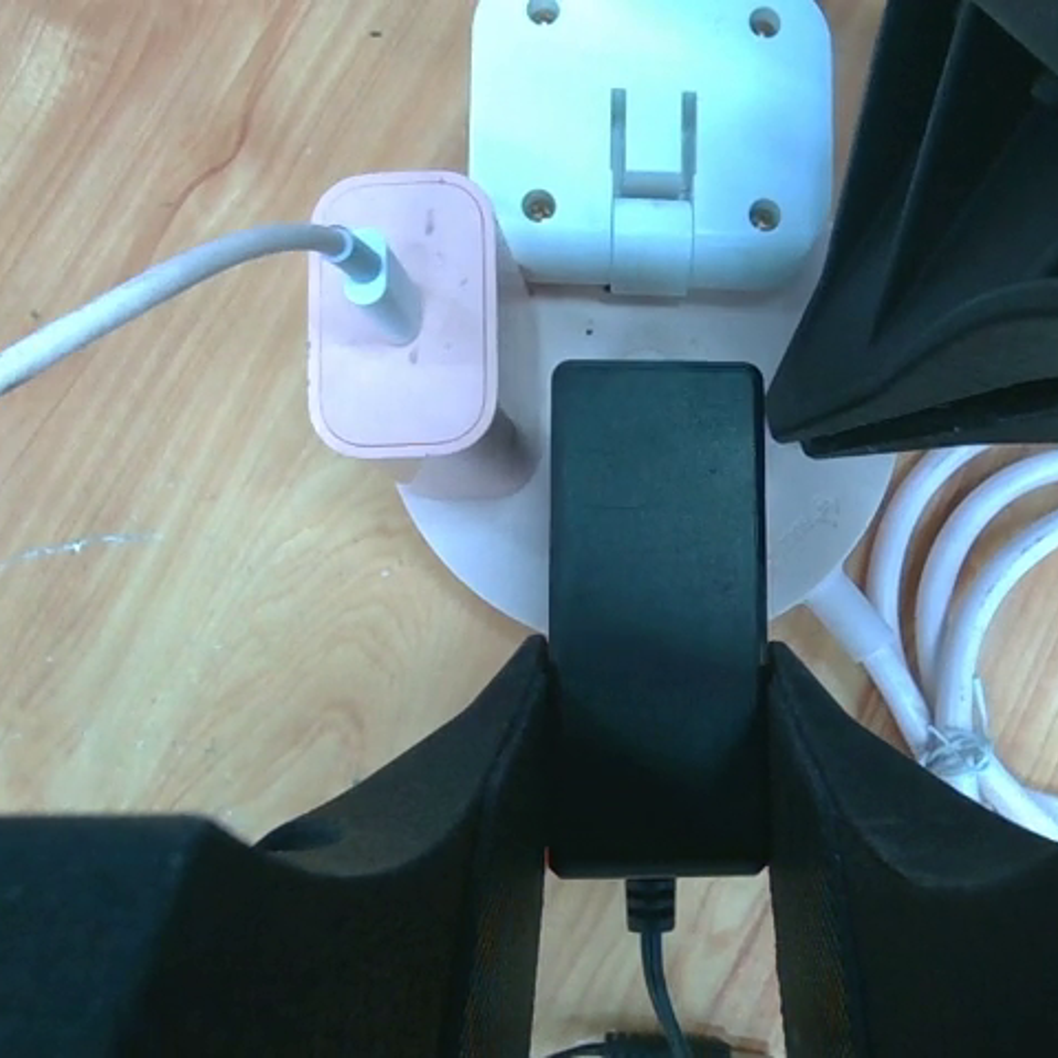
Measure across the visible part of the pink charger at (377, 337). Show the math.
True size ≈ 2.7 cm
Opposite edges: (308, 341), (502, 332)
Apparent size = √((502 − 308)² + (341 − 332)²) = 194 px
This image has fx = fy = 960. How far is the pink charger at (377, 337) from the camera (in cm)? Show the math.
Depth = focal length × true size ÷ apparent size = 960 × 2.7 ÷ 194 = 13.4 cm
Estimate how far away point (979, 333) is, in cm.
10.7
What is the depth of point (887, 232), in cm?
14.4
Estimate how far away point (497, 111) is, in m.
0.168
